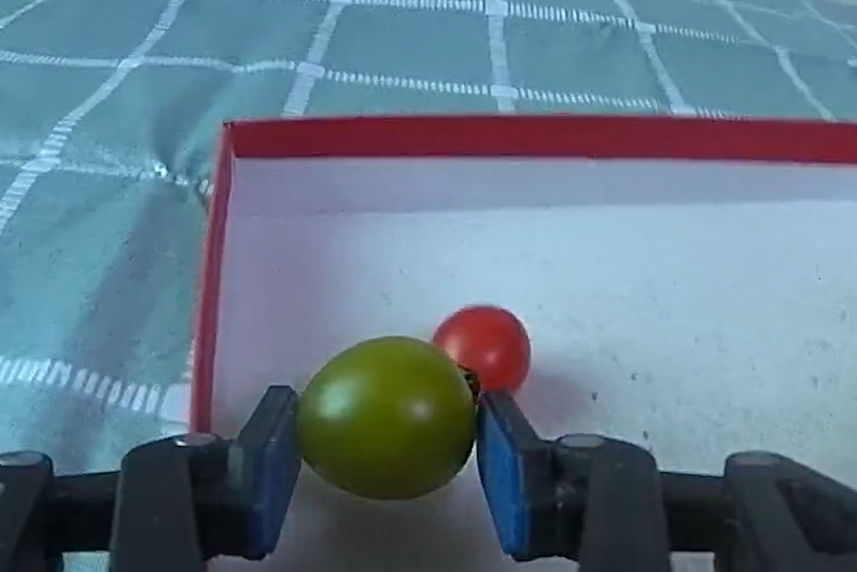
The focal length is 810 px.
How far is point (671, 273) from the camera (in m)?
0.257
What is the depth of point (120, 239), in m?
0.255
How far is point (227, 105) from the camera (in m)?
0.342
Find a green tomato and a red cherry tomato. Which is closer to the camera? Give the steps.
Green tomato: at (388, 415), depth ≈ 13.9 cm
Red cherry tomato: at (482, 337), depth ≈ 19.3 cm
Compare the depths: 13.9 < 19.3
Closer: green tomato
